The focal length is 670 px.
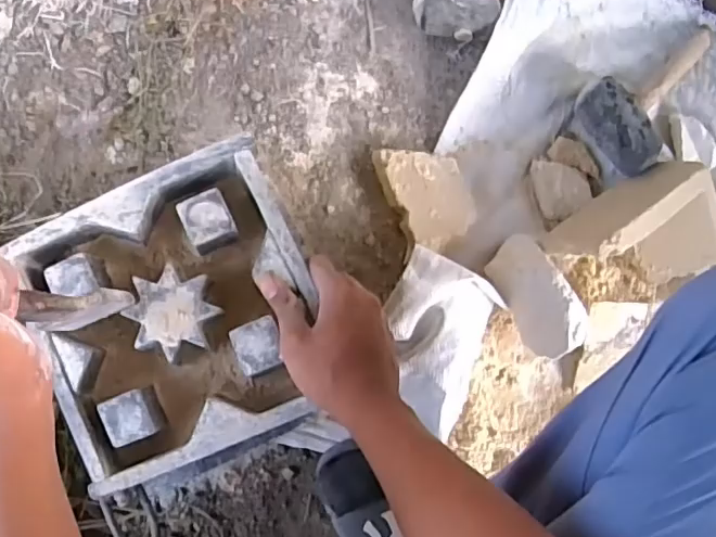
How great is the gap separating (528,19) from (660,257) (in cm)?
28.1

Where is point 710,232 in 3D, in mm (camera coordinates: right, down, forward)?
(391, -60, 657)

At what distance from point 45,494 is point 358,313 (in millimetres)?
276

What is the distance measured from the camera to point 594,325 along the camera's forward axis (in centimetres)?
67.6

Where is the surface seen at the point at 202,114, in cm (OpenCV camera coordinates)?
(-15.3, -16.4, 67.8)

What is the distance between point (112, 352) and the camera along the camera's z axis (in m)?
0.549

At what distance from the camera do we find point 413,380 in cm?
63.6

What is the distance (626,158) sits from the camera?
0.698 metres

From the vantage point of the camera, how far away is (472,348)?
0.642m

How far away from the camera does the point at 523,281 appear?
637 millimetres

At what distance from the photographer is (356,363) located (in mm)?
492

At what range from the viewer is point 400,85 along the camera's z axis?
2.333 feet

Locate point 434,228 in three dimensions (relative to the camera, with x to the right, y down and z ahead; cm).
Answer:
(7.8, -4.1, 66.9)

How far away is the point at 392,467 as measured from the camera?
1.434 feet

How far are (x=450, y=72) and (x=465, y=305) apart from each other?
0.263 meters
